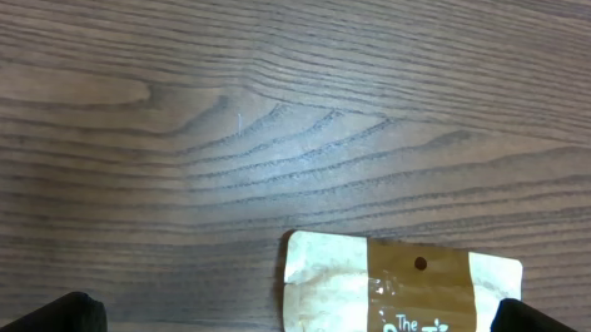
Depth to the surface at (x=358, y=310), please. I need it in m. 0.206 m
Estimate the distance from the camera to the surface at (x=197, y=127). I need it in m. 0.213 m
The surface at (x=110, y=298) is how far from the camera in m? 0.203 m
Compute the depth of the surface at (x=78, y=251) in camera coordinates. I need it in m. 0.200 m
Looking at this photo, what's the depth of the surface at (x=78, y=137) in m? 0.200 m
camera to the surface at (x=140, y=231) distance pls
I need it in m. 0.207 m
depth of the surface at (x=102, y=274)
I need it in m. 0.202 m
